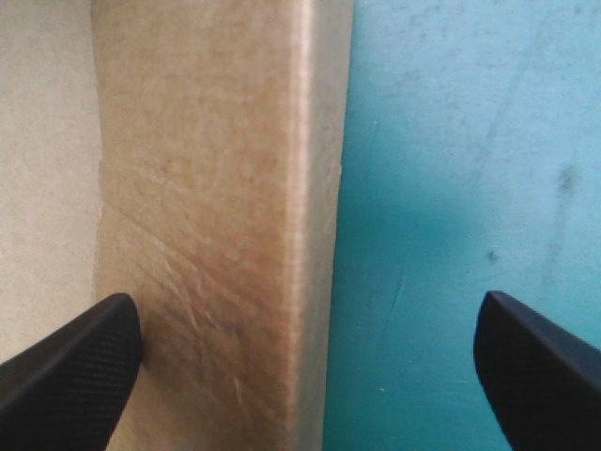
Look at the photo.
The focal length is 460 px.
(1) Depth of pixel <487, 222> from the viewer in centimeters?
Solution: The estimated depth of pixel <487, 222> from the camera is 17.5 cm.
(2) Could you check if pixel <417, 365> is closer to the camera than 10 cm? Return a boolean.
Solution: false
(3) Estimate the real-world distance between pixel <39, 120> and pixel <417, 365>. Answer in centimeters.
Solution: A string stretched from pixel <39, 120> to pixel <417, 365> would measure 18.5 cm.
